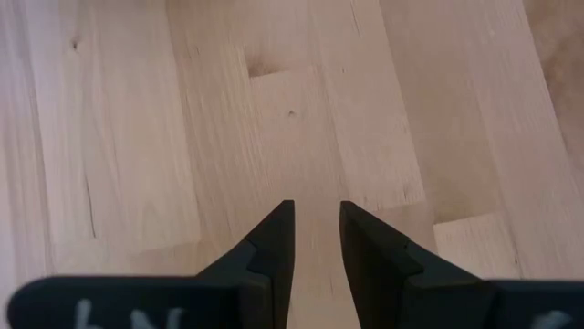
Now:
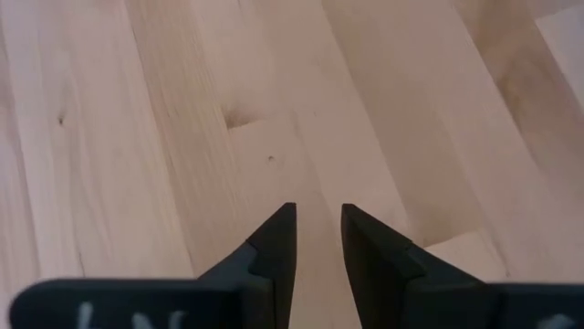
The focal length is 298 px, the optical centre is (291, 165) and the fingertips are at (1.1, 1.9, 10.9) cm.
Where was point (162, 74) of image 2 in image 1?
[186, 9]
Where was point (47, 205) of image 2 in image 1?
[58, 136]
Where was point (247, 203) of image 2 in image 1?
[263, 158]
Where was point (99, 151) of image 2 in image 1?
[113, 83]
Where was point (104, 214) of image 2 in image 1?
[115, 153]
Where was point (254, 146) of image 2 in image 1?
[275, 99]
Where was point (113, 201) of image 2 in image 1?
[125, 140]
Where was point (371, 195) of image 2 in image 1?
[391, 163]
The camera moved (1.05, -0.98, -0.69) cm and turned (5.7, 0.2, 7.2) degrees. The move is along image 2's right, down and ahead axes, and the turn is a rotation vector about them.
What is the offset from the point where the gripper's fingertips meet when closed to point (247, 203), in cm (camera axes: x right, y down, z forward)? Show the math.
Same point in image 1: (263, 158)
Lens distortion: small
With the camera's turn undone = (263, 158) rotated by (-5.7, -0.2, -7.2) degrees = (263, 191)
Parallax in x = 263 - 247 = 16 px
Pixels from centre = 263 - 291 = -28 px
Depth = (focal length * move right - pixels from centre * move ahead) / parallax = (298 * 1.05 - (-28) * (-0.69)) / 16 = (312.9 - 19.32) / 16 = 293.58 / 16 = 18.3 cm
Right of the camera = (x - centre x) * depth / focal length = (247 - 291) * 18.3 / 298 = -2.7 cm
Down from the camera = (y - centre y) * depth / focal length = (203 - 165) * 18.3 / 298 = 2.3 cm
Offset = (right, down, depth) - fingertips = (-2.7, 2.3, 18.3) - (1.1, 1.9, 10.9) = (-3.8, 0.4, 7.4) cm
Is that point where the fingertips would close? no
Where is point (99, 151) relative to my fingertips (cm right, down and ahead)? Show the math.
Same point in image 1: (113, 83)
Lens distortion: small
With the camera's turn undone = (113, 83) rotated by (-5.7, -0.2, -7.2) degrees = (108, 136)
Parallax in y = 136 - 151 = -15 px
Pixels from centre = 136 - 165 = -29 px
Depth = (focal length * move down - pixels from centre * move ahead) / parallax = (298 * (-0.98) - (-29) * (-0.69)) / (-15) = (-292.04 - 20.01) / (-15) = -312.05 / (-15) = 20.8 cm
Right of the camera ~ -13.6 cm
Down from the camera ~ -1.0 cm
Offset = (right, down, depth) - fingertips = (-13.6, -1.0, 20.8) - (1.1, 1.9, 10.9) = (-14.7, -2.9, 9.9) cm
Is that point where the fingertips would close? no
